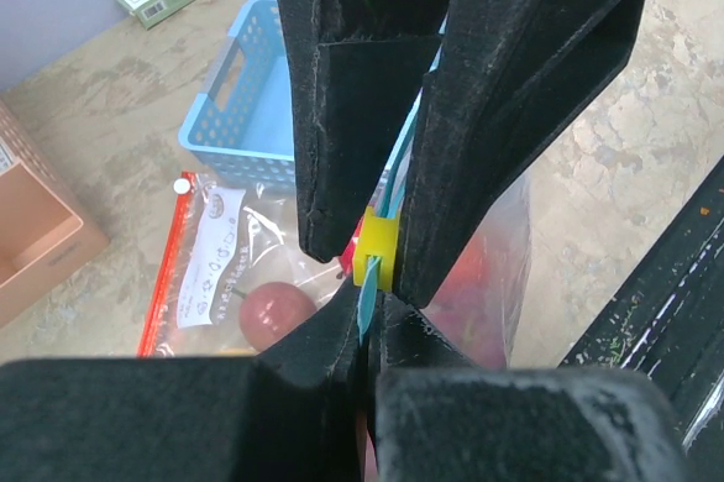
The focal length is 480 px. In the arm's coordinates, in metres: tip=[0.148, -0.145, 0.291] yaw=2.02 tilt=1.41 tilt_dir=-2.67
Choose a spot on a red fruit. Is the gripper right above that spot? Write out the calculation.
Red fruit: at (276, 308)
Going straight down, the gripper lands at: (375, 270)
Offset right in the image ≈ -0.109 m
Offset up in the image ≈ 0.067 m (measured in the arm's xy plane; from this camera angle, the point appears below the landing spot)
Image right, in the arm's axes = (cos(yaw), sin(yaw)) = (cos(2.02), sin(2.02)) = (-0.434, 0.901)
Image up, in the arm's axes = (-sin(yaw), cos(yaw)) = (-0.901, -0.434)
Move = offset right × image right + offset up × image up = -0.109 × (-0.434, 0.901) + 0.067 × (-0.901, -0.434) = (-0.013, -0.127) m
New position = tip + move = (0.148, -0.145) + (-0.013, -0.127) = (0.135, -0.272) m
Length of the move = √((-0.013)² + (-0.127)²) = 0.128 m
Lined up (within 0.02 m)? 0.128 ≥ 0.02, so no
